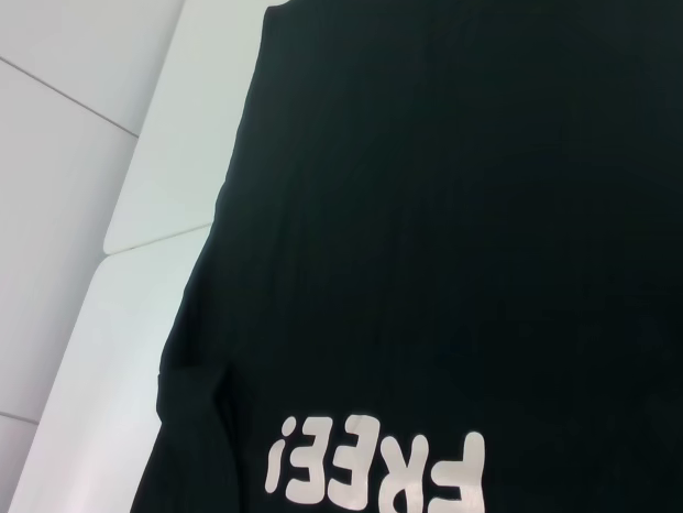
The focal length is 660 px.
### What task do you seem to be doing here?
Probably handling or folding a garment

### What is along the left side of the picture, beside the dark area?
It is a smooth white surface made of panels with thin seams between them.

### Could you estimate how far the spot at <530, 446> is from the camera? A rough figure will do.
32 cm.

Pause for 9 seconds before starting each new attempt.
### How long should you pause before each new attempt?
9 seconds

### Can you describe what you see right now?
A large black piece of fabric, likely a shirt, with white lettering lies on a white surface, next to white panels on the left.

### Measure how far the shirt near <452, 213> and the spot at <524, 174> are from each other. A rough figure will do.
5 cm.

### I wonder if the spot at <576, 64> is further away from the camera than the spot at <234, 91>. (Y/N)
N.

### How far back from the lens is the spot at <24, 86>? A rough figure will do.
82 cm.

